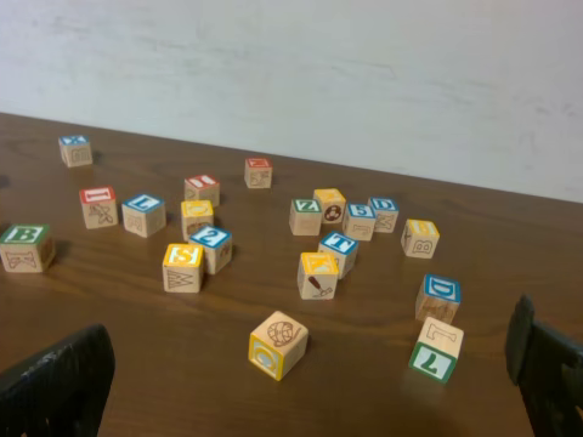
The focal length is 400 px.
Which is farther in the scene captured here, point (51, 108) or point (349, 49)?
point (51, 108)

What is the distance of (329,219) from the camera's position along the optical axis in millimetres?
459

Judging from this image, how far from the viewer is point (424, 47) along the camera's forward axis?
20.58 inches

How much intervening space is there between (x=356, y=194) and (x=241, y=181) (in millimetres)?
157

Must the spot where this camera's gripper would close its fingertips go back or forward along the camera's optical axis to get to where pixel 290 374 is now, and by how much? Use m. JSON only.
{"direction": "forward", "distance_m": 0.187}

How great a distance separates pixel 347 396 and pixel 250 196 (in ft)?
0.953

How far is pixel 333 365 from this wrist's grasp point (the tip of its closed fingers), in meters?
0.213

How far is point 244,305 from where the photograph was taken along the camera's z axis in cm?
33.8

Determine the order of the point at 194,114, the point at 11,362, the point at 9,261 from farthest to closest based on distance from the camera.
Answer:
1. the point at 194,114
2. the point at 9,261
3. the point at 11,362

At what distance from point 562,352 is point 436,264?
1.178 ft

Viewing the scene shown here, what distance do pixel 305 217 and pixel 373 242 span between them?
8.3 cm

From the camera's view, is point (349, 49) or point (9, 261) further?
point (349, 49)

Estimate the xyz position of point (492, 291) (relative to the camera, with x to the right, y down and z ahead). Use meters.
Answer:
(0.203, 0.074, 0.388)

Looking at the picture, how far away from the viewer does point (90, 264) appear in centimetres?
36.1

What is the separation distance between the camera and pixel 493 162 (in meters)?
0.590

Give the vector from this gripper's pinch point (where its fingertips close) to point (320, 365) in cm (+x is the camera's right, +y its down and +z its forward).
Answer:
(1.8, 7.5, 19.6)

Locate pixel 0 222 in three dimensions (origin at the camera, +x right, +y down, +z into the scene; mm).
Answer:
(-287, 4, 399)

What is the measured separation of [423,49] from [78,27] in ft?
1.582

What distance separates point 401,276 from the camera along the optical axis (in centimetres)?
39.3

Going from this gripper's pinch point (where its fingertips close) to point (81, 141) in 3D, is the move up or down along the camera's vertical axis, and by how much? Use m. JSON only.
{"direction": "up", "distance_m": 0.132}

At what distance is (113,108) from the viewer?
2.020 feet

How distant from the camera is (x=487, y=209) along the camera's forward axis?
0.544 m

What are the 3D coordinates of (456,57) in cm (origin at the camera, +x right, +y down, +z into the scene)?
(22.5, -21.9, 52.4)

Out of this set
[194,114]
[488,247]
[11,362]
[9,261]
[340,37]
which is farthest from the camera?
[194,114]

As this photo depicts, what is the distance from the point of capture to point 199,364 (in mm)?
282

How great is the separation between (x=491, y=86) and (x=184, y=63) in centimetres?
43.7

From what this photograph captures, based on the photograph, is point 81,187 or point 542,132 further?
point 542,132
